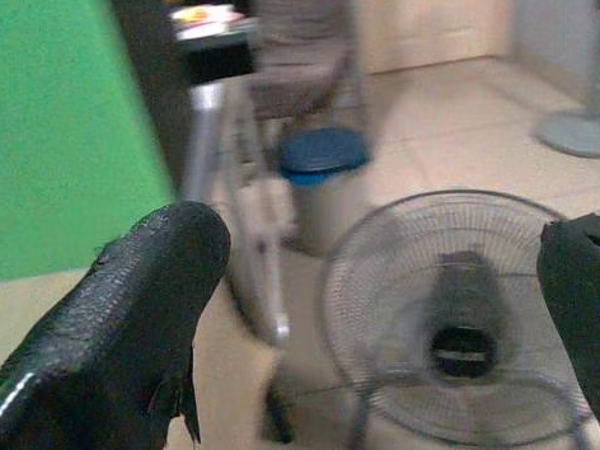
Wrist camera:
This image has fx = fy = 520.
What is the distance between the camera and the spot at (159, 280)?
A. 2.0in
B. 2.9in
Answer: B.
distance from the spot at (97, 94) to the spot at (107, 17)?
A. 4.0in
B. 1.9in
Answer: B.
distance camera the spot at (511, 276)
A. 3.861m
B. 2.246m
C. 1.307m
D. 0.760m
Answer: D.
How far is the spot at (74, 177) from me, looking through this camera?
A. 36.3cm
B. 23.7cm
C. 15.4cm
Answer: A.
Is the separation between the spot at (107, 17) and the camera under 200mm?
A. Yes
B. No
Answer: B.
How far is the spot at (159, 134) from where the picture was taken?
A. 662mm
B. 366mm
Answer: B.
